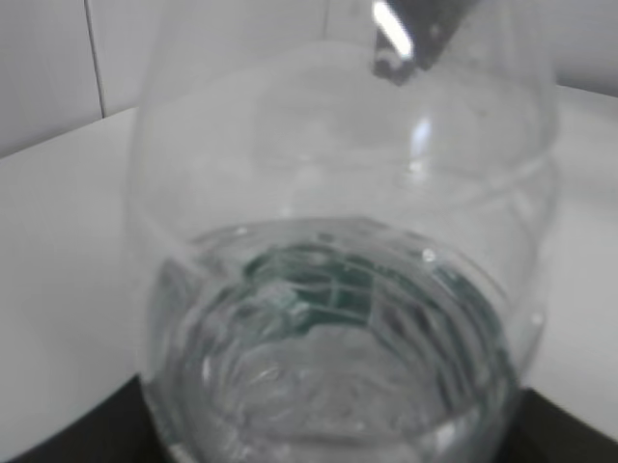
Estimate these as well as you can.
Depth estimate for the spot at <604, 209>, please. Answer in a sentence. The z-distance from the camera to the spot at <604, 209> is 13.3 in.
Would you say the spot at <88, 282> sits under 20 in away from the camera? yes
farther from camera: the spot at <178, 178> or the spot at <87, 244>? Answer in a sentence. Of the spot at <178, 178> and the spot at <87, 244>, the one farther from the camera is the spot at <178, 178>.
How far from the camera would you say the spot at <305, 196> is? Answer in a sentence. Looking through the camera, the spot at <305, 196> is about 11.9 in away.
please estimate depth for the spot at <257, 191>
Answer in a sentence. The camera depth at the spot at <257, 191> is 11.8 in.
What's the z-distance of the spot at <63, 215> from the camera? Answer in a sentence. From the lens, the spot at <63, 215> is about 10.9 in away.
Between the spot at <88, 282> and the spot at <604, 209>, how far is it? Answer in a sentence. The spot at <604, 209> and the spot at <88, 282> sit about 13.1 in from each other.
